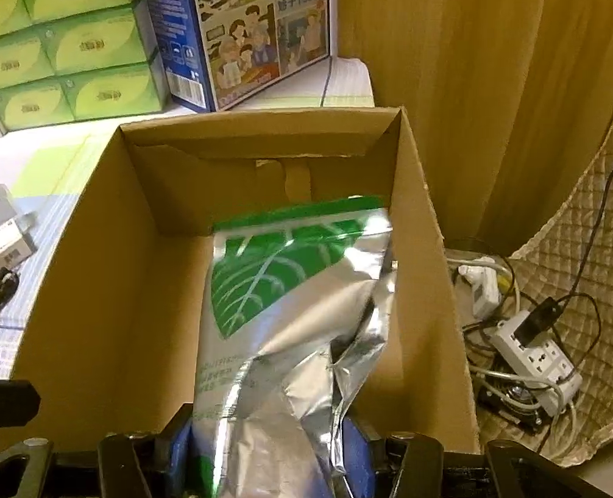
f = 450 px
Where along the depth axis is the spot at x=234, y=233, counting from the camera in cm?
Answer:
16.5 cm
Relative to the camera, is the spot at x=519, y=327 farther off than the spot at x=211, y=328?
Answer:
yes
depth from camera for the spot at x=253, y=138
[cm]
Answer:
32.9 cm
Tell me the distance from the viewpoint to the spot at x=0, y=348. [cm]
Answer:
34.5 cm
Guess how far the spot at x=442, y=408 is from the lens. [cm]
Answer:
21.4 cm
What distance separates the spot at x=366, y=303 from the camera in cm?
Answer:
13.6 cm
